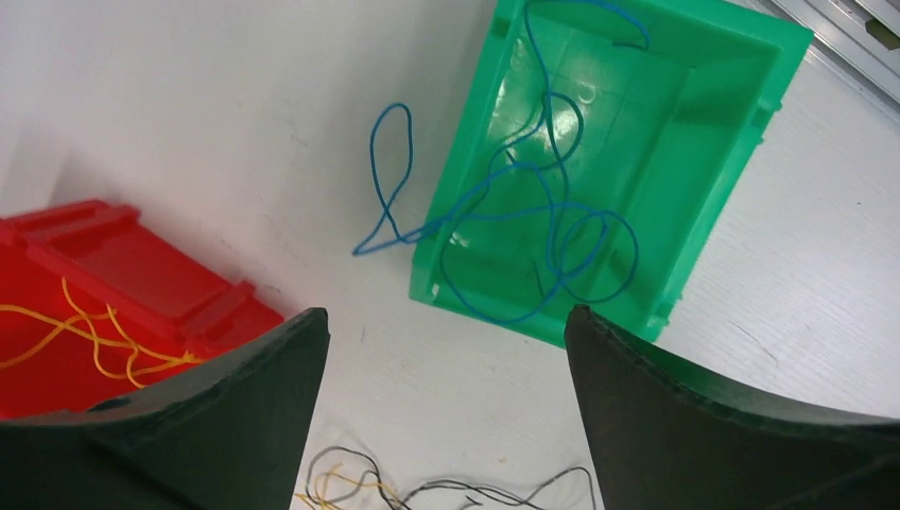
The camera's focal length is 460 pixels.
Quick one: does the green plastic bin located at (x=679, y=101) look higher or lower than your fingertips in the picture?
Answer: Higher
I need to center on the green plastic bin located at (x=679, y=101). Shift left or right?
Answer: Right
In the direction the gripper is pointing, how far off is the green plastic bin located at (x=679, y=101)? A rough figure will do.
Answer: 14 cm
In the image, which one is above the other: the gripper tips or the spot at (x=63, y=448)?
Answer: The gripper tips
